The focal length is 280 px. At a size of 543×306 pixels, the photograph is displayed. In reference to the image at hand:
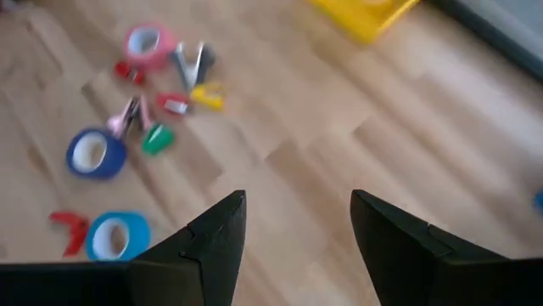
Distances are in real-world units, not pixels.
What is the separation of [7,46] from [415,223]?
23.01 inches

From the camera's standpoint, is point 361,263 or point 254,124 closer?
point 361,263

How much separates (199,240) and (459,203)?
30.0 cm

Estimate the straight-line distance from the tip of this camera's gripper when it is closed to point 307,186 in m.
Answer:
0.198

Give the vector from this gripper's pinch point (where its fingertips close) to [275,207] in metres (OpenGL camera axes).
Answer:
(-0.012, -0.042, -0.195)

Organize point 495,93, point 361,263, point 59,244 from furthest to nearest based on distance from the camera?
1. point 59,244
2. point 495,93
3. point 361,263

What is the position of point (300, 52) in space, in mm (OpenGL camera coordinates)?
(30, 127, -343)

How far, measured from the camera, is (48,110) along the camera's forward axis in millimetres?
374

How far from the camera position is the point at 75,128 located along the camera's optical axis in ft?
1.187

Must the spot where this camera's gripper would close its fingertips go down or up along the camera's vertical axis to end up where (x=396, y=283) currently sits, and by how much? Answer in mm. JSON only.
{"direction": "down", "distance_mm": 17}

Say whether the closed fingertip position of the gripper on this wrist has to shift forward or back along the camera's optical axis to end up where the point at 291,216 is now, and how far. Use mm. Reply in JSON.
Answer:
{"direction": "forward", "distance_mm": 191}

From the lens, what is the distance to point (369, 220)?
0.088 metres

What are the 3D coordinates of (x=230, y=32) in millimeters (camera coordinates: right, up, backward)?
(-62, 161, -363)

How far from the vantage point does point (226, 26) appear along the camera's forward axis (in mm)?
366

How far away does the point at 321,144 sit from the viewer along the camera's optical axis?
0.314 m

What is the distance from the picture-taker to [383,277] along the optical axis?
0.267 feet

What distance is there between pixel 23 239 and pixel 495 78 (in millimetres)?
592

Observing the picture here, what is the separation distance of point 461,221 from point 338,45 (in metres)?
0.240

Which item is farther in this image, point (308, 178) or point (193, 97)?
point (193, 97)

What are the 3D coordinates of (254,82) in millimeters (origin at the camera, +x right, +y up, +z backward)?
(-28, 89, -343)

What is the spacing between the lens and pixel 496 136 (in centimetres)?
29.0

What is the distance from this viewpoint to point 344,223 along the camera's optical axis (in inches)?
11.47

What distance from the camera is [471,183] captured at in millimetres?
284

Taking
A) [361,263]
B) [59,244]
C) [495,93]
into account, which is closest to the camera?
[361,263]

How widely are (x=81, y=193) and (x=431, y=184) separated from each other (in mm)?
413
